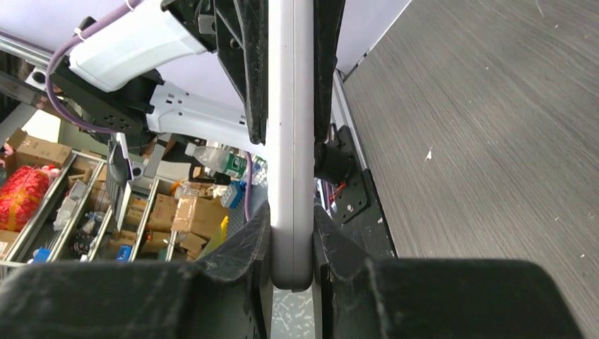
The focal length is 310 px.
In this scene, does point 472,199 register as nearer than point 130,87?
Yes

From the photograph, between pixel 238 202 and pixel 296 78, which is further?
pixel 238 202

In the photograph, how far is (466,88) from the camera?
0.39 meters

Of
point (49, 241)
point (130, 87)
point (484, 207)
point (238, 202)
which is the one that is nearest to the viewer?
point (484, 207)

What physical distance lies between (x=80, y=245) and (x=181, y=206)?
114.6cm

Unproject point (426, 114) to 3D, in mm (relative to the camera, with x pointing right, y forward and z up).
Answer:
(181, 438, 80)

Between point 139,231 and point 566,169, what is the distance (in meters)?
3.57

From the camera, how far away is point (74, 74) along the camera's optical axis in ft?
1.15

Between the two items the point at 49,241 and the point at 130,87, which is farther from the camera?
the point at 49,241

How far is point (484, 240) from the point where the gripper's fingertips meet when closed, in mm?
258

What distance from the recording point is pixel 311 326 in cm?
47.2

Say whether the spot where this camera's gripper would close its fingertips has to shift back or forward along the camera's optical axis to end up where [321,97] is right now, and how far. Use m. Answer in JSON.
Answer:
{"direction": "back", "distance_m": 0.026}

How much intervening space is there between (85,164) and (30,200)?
620 mm

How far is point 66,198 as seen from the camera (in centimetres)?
313.6

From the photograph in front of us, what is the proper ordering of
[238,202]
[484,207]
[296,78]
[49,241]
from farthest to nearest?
1. [49,241]
2. [238,202]
3. [484,207]
4. [296,78]

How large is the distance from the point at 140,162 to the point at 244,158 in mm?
271

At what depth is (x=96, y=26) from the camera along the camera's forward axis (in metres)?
0.33

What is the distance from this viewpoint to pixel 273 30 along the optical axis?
0.11 meters

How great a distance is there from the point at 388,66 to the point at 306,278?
0.53m

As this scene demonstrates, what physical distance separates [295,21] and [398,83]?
451mm

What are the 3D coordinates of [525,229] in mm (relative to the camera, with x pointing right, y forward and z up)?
(211, 284, -56)

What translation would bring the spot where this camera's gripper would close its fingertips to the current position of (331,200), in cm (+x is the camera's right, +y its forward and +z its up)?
(5.8, 41.0, -3.7)

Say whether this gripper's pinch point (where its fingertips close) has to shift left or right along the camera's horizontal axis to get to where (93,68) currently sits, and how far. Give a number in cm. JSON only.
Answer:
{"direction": "left", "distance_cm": 23.1}

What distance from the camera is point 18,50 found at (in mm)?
648

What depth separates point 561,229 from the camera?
261 millimetres

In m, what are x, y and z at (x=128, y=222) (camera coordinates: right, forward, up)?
(-1.875, 3.285, -0.559)

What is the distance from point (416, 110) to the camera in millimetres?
459
